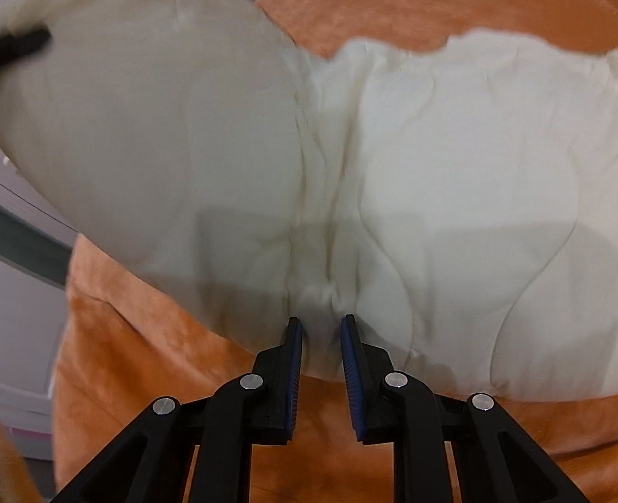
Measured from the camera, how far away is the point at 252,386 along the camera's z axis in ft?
0.242

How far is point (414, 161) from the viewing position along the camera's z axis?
5.35 inches

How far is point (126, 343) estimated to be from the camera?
0.233m

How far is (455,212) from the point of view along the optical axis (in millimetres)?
114

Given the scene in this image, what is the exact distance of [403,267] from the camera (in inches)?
4.48

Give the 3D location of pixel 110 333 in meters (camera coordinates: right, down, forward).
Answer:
(-0.212, 0.085, 0.240)

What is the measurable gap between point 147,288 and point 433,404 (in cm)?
27.2

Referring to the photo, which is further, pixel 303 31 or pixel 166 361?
pixel 303 31

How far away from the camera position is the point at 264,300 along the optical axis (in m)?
0.129

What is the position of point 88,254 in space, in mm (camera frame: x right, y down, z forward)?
(-344, 4, 346)

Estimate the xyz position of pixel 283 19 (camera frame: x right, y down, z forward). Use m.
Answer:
(-0.059, -0.498, 0.462)

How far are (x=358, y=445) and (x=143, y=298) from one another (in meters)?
0.235

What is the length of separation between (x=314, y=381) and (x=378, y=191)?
11.6 cm

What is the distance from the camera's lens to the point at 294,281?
0.425 feet

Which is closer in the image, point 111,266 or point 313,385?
point 313,385

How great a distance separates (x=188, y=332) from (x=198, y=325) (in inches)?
0.55

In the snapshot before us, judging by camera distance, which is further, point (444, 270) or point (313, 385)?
point (313, 385)

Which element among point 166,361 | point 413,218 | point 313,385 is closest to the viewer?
point 413,218

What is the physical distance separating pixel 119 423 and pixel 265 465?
14.4 cm

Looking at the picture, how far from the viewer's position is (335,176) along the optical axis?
0.152 m

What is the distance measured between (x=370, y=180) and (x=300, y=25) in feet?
1.532

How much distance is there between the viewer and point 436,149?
0.134 m

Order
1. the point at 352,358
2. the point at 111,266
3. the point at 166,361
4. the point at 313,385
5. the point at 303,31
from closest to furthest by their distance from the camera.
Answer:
the point at 352,358 → the point at 313,385 → the point at 166,361 → the point at 111,266 → the point at 303,31
